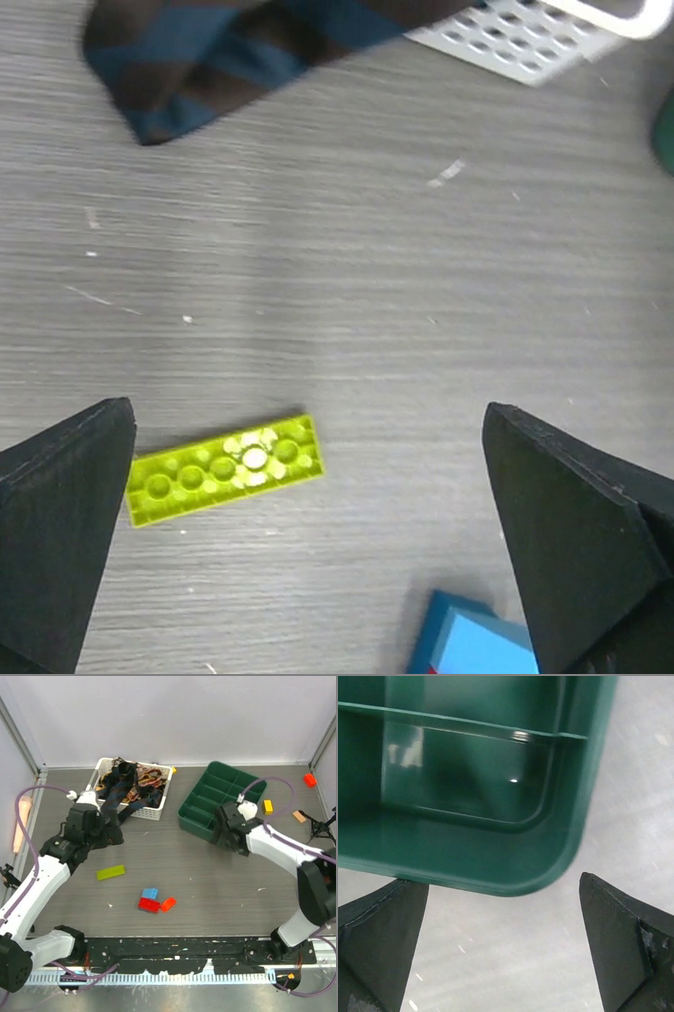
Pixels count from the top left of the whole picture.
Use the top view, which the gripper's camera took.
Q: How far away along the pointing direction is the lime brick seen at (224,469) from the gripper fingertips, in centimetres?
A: 6.3 cm
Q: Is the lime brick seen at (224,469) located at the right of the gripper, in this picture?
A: no
